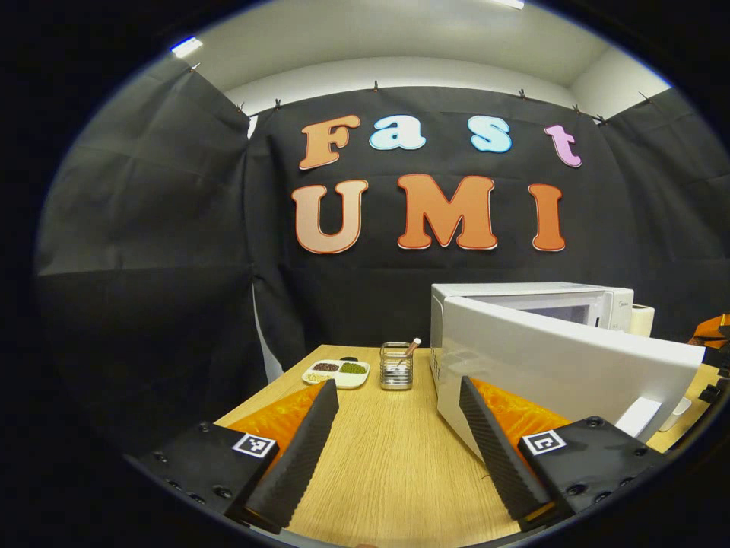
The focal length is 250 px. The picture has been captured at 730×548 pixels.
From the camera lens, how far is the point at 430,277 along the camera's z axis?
840mm

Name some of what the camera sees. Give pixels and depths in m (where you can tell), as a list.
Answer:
- clear pen holder (395, 366)
- wooden table (394, 456): 0.263 m

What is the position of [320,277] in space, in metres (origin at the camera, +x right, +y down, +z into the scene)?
(-0.172, 0.015, 0.928)

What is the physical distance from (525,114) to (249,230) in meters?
1.434

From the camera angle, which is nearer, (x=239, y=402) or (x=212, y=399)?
(x=212, y=399)

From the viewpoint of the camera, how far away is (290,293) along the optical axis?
0.998m

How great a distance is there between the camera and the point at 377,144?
34.66 inches

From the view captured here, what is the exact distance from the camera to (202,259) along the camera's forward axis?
2.462 ft

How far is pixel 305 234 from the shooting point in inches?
36.82

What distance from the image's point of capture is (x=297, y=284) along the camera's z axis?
37.60 inches

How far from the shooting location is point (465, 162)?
79.9 centimetres

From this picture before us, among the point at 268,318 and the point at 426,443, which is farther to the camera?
the point at 268,318

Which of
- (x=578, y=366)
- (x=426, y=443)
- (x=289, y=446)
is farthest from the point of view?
(x=426, y=443)

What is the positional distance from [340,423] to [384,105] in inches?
51.38

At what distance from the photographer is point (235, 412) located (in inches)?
13.24

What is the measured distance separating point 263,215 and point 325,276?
16.67 inches

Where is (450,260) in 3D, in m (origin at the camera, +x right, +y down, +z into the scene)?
(0.302, -0.055, 0.822)

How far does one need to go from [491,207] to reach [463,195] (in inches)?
4.65
